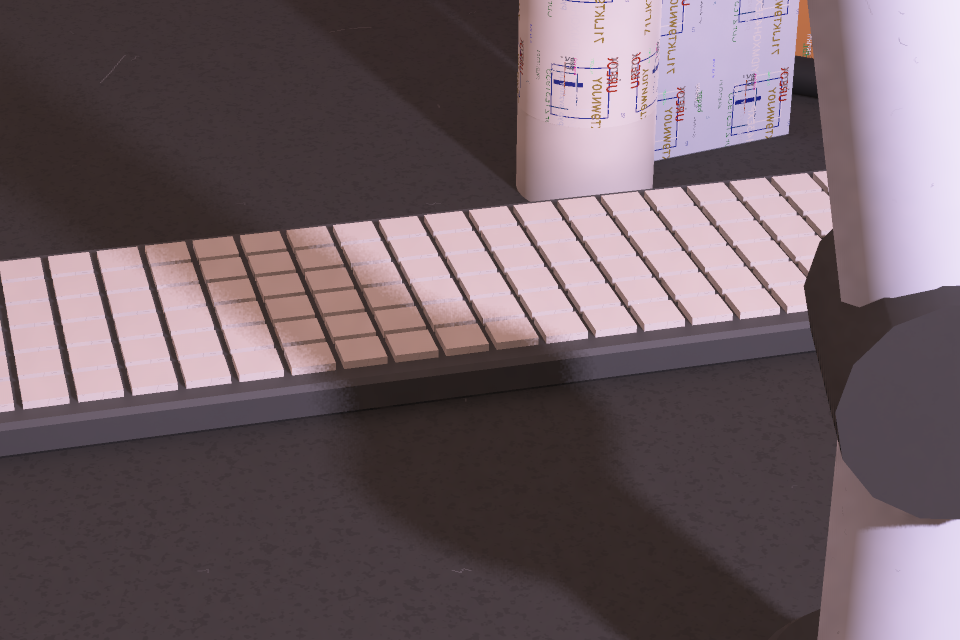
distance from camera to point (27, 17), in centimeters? 113.9
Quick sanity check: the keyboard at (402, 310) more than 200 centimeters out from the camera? No.
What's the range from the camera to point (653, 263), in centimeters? 85.8
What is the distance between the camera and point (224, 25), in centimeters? 113.1
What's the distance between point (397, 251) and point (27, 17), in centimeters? 36.4
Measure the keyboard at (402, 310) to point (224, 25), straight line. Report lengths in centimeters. 35.7
